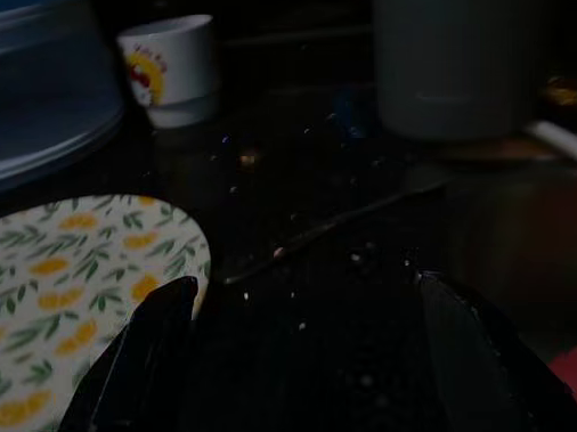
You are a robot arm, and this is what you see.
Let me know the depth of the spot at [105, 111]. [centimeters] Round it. ~42 centimeters.
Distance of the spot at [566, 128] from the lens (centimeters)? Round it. ~35 centimeters.
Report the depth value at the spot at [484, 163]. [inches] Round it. ~14 inches.
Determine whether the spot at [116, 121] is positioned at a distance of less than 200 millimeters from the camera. No.
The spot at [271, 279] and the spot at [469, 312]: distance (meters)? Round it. ~0.14 meters.
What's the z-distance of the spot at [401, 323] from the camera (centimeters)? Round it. ~19 centimeters.
